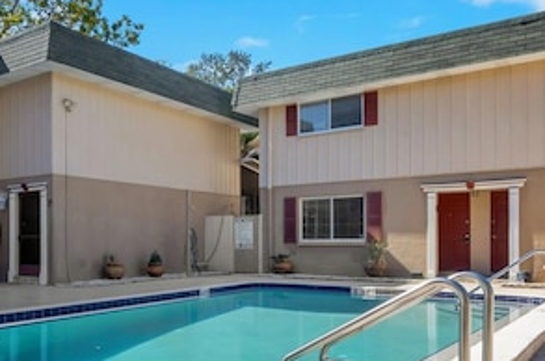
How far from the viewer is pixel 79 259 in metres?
10.9

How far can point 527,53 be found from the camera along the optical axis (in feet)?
36.3

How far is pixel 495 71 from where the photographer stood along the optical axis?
11858mm

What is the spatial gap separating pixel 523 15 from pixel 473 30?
80 cm

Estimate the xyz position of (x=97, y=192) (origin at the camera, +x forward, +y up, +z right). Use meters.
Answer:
(11.52, -0.25, -3.79)

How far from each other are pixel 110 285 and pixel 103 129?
3.56 meters

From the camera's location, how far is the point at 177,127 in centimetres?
1408

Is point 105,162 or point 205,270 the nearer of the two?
point 105,162

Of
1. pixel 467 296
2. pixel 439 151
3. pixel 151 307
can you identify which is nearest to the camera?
pixel 467 296

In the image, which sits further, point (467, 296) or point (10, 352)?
point (10, 352)

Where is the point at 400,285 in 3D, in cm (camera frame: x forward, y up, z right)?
(1074, -201, 233)

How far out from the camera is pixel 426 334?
22.9 feet

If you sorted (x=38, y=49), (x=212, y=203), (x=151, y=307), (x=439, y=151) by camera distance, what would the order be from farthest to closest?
(x=212, y=203)
(x=439, y=151)
(x=38, y=49)
(x=151, y=307)

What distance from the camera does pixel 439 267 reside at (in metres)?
12.4

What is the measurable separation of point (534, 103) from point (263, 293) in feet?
19.8

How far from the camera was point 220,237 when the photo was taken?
47.1ft

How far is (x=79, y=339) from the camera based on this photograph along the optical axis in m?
5.81

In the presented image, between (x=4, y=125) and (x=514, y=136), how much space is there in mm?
10224

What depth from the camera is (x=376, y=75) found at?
40.6ft

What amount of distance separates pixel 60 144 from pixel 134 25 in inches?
443

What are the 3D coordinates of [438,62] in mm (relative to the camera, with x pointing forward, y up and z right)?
(11814, 2184, 3056)

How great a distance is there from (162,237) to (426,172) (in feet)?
19.8

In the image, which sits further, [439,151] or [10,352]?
[439,151]
